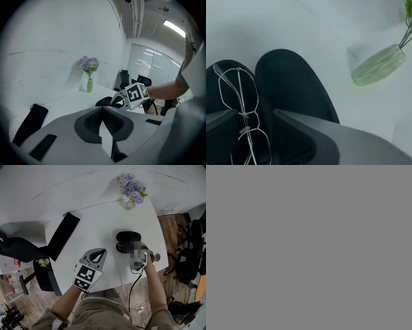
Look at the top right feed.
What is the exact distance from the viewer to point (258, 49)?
0.171 m

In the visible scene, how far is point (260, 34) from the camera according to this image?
0.185m

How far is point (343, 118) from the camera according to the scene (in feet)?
0.779

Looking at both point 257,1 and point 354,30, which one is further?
point 354,30

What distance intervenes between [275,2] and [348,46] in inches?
9.71

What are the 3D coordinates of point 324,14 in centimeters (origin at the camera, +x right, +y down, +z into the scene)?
(6.2, -19.7, 32.2)

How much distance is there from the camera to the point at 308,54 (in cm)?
24.6

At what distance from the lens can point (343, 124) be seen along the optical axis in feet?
0.763

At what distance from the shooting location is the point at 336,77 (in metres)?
0.269

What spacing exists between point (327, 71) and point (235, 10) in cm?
24.1

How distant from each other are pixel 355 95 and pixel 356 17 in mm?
194

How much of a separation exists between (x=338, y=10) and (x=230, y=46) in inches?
11.87

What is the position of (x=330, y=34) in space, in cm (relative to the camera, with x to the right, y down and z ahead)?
(6.8, -13.3, 32.8)

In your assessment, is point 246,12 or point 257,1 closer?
point 246,12

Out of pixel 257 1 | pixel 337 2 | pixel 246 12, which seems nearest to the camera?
pixel 246 12

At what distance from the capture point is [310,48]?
10.16 inches

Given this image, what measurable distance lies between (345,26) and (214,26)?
333 millimetres

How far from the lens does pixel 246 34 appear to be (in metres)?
0.166

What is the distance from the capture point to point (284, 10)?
0.263 m

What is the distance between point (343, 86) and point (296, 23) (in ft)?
0.606

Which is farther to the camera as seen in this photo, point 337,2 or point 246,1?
point 337,2

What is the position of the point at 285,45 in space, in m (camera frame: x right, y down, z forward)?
(-0.043, -0.074, 0.216)

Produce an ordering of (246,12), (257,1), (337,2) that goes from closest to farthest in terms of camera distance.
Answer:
(246,12), (257,1), (337,2)
